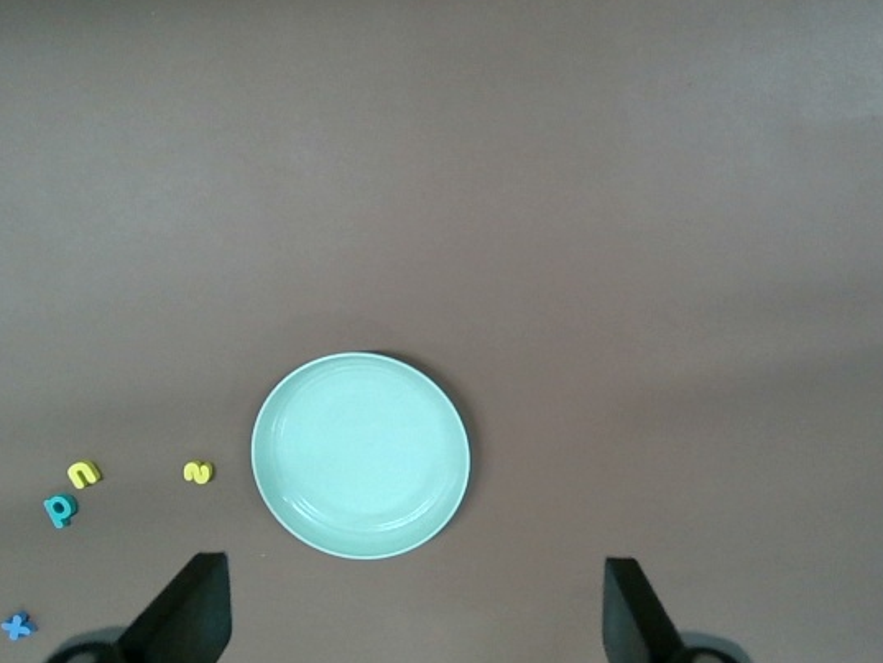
<question>Width of the round mint-green plate please. (in centimetres) Answer in a sentence.</question>
<answer>The round mint-green plate has a width of 19.8 cm.</answer>
<question>Checking: how far is the round mint-green plate from my camera right now? (in centimetres) Answer in a sentence.</question>
<answer>The round mint-green plate lies at roughly 59.1 cm from the camera.</answer>
